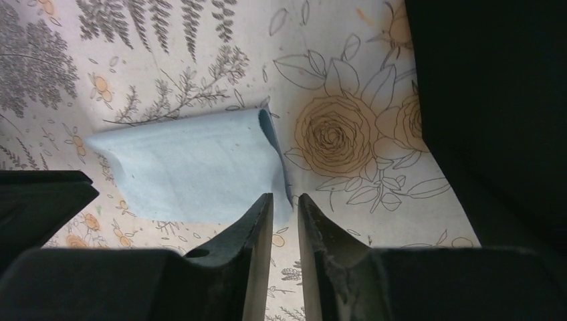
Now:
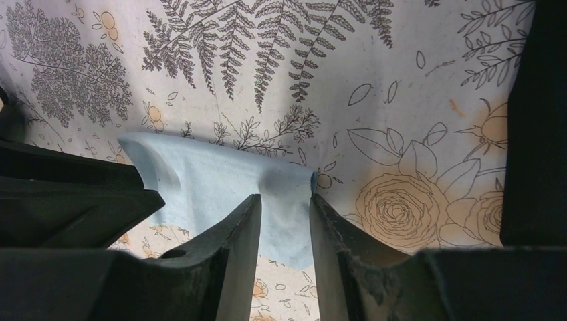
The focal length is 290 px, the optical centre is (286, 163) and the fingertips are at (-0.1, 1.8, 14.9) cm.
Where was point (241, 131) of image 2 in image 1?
[180, 84]
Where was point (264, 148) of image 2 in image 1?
[204, 97]
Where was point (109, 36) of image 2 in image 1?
[46, 10]
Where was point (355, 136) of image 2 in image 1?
[281, 65]
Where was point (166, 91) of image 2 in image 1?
[107, 57]
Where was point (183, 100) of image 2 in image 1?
[124, 64]
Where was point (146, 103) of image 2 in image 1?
[91, 75]
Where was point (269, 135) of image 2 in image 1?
[206, 82]
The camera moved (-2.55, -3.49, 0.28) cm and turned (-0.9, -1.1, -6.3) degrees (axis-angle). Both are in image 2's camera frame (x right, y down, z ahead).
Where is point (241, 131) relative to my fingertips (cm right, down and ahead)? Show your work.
In image 1: (180, 84)
Lens distortion: small
With the camera's turn undone = (180, 84) rotated by (0.9, 1.1, 6.3) degrees = (195, 69)
Disparity in y = 69 − 131 = -62 px
Pixels from centre = 69 − 163 = -94 px
Depth = (focal length × move down − pixels from centre × move ahead) / disparity = (290 × (-3.49) − (-94) × 0.28) / (-62) = (-1012.1 − (-26.32)) / (-62) = -985.78 / (-62) = 15.9 cm
Right of the camera = (x − centre x) × depth / focal length = (241 − 286) × 15.9 / 290 = -2.5 cm
Down from the camera = (y − centre y) × depth / focal length = (131 − 163) × 15.9 / 290 = -1.8 cm
Offset = (right, down, depth) − fingertips = (-2.5, -1.8, 15.9) − (-0.1, 1.8, 14.9) = (-2.4, -3.6, 1.0) cm
Would the fingertips close on that exact spot? no
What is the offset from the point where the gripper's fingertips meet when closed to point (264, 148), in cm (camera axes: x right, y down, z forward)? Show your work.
In image 1: (204, 97)
Lens distortion: small
With the camera's turn undone = (204, 97) rotated by (0.9, 1.1, 6.3) degrees = (218, 84)
Disparity in y = 84 − 148 = -64 px
Pixels from centre = 84 − 163 = -79 px
Depth = (focal length × move down − pixels from centre × move ahead) / disparity = (290 × (-3.49) − (-79) × 0.28) / (-64) = (-1012.1 − (-22.12)) / (-64) = -989.98 / (-64) = 15.5 cm
Right of the camera = (x − centre x) × depth / focal length = (264 − 286) × 15.5 / 290 = -1.2 cm
Down from the camera = (y − centre y) × depth / focal length = (148 − 163) × 15.5 / 290 = -0.8 cm
Offset = (right, down, depth) − fingertips = (-1.2, -0.8, 15.5) − (-0.1, 1.8, 14.9) = (-1.1, -2.6, 0.6) cm
Would the fingertips close on that exact spot? no
